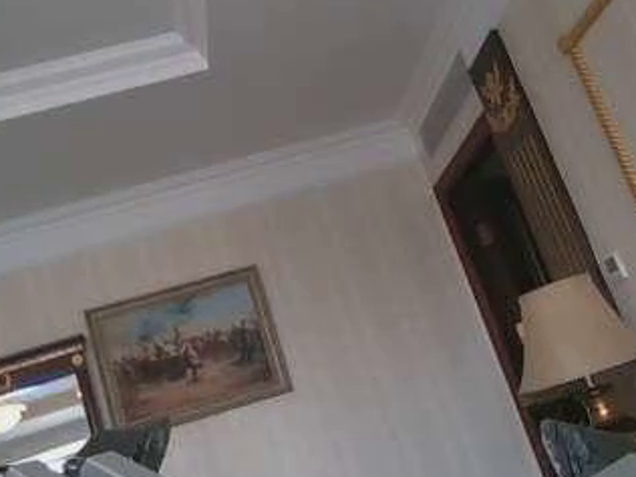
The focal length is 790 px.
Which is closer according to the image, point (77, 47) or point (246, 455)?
point (77, 47)

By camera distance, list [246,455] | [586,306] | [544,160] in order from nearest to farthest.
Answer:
[586,306] < [544,160] < [246,455]

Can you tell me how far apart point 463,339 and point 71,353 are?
179.7 cm

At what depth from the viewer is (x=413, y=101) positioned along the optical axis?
3746mm

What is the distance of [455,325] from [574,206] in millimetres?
1231

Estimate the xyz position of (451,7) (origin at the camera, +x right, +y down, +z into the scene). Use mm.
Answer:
(509, -882, 3016)

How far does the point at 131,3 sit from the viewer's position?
261.4 centimetres

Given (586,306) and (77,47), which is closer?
(586,306)

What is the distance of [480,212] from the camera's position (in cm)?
377.2

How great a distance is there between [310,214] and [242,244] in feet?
1.20

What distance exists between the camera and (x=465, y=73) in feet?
10.39

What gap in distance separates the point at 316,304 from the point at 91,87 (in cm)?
146.2

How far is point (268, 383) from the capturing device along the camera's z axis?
356.2 cm

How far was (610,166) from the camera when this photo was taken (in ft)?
7.79

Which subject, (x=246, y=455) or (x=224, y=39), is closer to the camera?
(x=224, y=39)

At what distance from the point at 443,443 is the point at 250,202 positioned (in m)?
1.45

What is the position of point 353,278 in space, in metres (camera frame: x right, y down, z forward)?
(0.167, 0.194, 3.757)

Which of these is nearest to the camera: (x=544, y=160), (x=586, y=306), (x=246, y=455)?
(x=586, y=306)

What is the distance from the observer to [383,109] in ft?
12.54

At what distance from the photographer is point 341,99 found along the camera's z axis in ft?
11.74

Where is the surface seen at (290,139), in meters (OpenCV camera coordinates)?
(-0.131, -0.472, 3.803)

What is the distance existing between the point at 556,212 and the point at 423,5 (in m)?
0.95

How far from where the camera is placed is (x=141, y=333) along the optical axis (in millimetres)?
3574
